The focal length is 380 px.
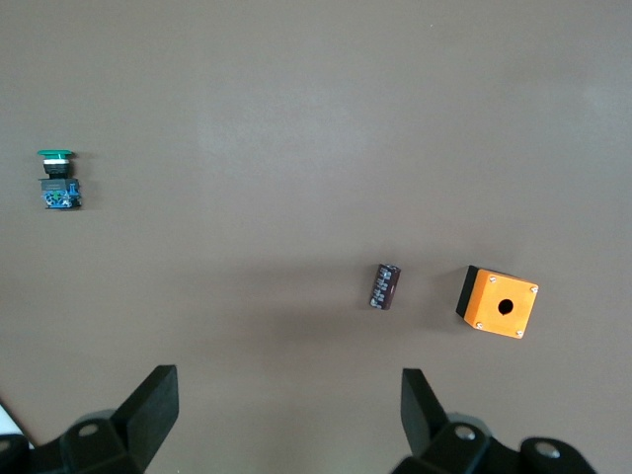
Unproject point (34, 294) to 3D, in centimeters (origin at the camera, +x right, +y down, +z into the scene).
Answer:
(-41.8, 8.3, 55.5)

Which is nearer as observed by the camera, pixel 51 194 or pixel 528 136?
pixel 51 194

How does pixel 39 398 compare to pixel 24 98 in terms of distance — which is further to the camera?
pixel 39 398

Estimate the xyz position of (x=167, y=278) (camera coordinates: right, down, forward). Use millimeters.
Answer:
(-222, 59, 559)

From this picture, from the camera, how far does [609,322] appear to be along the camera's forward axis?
0.59m

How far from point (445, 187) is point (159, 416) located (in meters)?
0.50

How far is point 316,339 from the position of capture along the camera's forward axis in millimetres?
579

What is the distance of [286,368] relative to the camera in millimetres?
584

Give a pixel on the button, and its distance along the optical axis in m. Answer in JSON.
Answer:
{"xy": [58, 182], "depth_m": 0.508}

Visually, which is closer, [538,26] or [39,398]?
[538,26]

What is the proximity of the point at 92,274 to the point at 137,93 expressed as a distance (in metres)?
0.27

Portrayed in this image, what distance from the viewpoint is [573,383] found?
0.60 m

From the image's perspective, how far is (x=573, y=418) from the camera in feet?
2.01

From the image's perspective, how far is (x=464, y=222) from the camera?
0.56m

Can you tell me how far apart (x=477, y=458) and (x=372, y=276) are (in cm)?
47.5

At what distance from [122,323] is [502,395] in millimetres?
597

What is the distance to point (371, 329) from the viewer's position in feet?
1.90

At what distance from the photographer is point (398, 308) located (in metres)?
0.58
